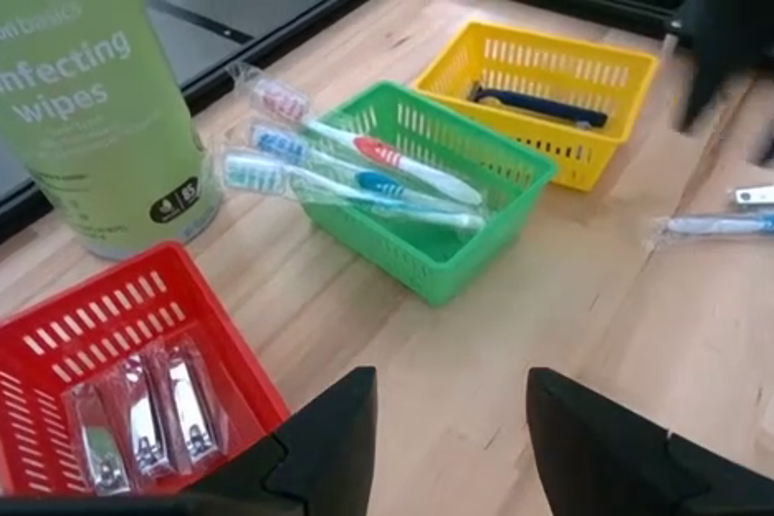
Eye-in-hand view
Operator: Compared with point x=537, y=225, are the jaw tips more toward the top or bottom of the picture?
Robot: The jaw tips are nearer the bottom of the picture than point x=537, y=225.
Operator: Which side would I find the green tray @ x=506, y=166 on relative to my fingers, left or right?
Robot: The green tray @ x=506, y=166? right.
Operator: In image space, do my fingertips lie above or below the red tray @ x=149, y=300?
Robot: In the camera image, the fingertips are below the red tray @ x=149, y=300.
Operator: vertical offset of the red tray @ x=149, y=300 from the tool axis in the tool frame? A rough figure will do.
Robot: The gripper should go 5 cm down.
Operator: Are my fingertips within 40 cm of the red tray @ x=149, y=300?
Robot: yes
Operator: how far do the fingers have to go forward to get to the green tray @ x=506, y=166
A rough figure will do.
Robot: 26 cm or so.
